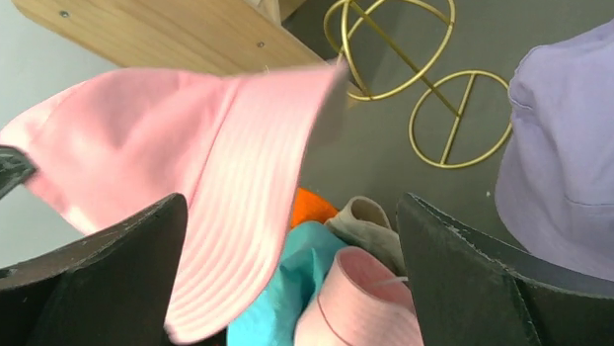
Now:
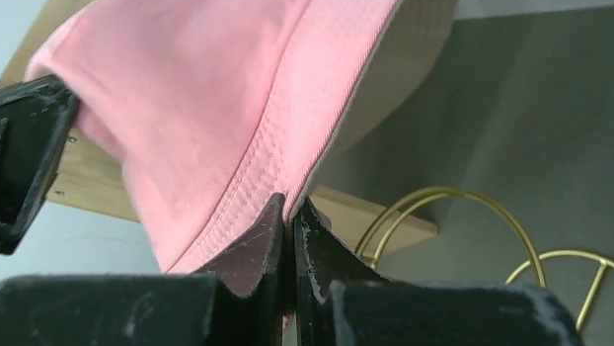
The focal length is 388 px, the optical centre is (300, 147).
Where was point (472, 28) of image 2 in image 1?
out of view
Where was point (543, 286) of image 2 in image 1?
[440, 101]
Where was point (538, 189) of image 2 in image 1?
[434, 48]
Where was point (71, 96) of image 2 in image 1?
moved
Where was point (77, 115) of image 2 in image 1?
moved
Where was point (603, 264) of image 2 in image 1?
[474, 73]
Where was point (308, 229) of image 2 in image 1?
on the gripper
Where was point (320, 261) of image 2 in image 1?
on the gripper
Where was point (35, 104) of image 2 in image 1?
moved
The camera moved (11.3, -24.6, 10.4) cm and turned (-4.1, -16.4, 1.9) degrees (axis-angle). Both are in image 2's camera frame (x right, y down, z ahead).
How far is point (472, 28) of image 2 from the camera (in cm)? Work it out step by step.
Match in image 1: out of view, so can't triangulate
Estimated depth ≈ 55.2 cm
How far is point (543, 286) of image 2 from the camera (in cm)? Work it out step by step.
Match in image 1: (440, 101)
Lens distortion: small
Without the rotation = (440, 101) rotated by (4.1, 16.4, -1.9) degrees = (585, 55)
Disparity in y = 55 - 286 = -231 px
Pixels from centre = 55 - 147 = -92 px
Depth = (focal length × move down - pixels from centre × move ahead) / disparity = (388 × (-24.6) - (-92) × 10.4) / (-231) = (-9544.8 - (-956.8)) / (-231) = -8588 / (-231) = 37.2 cm
